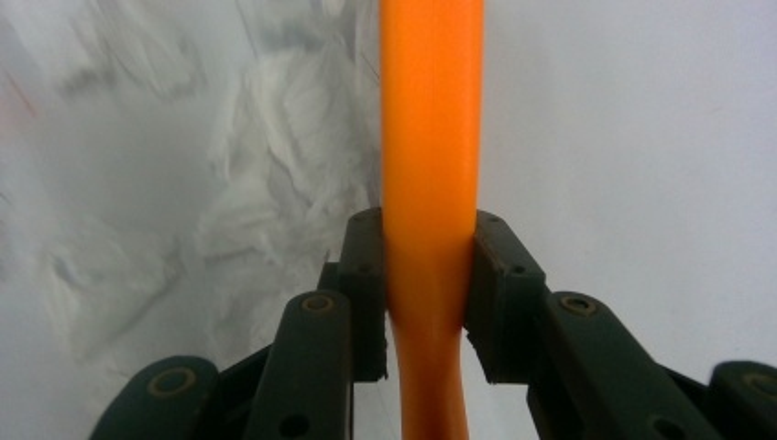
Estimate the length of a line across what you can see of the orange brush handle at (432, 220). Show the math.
Actual size ≈ 2.0 cm
Endpoints: (383, 220), (473, 220)
Apparent size = 473 - 383 = 90 px
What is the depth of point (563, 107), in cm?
17.9
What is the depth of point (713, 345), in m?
0.20
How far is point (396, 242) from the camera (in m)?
0.09
